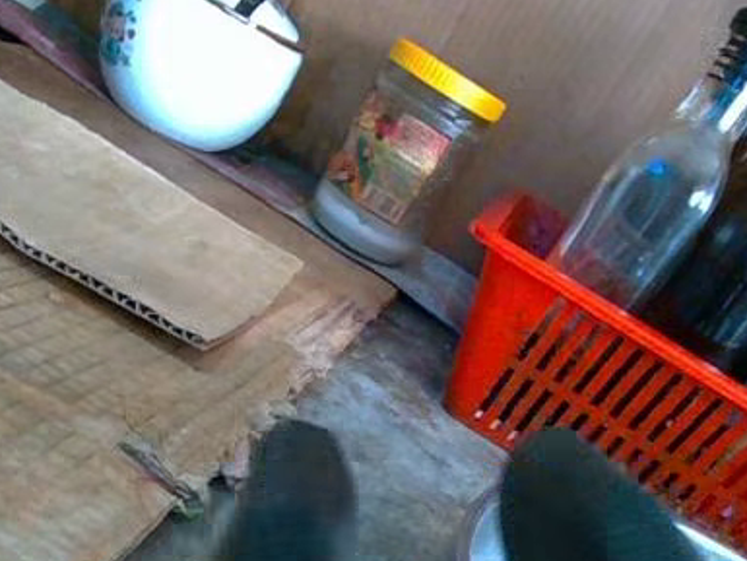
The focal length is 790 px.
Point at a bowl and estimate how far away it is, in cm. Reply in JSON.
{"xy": [206, 74], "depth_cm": 45.2}
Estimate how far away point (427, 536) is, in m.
0.263
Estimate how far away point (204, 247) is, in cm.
34.1
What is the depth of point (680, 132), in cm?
33.1
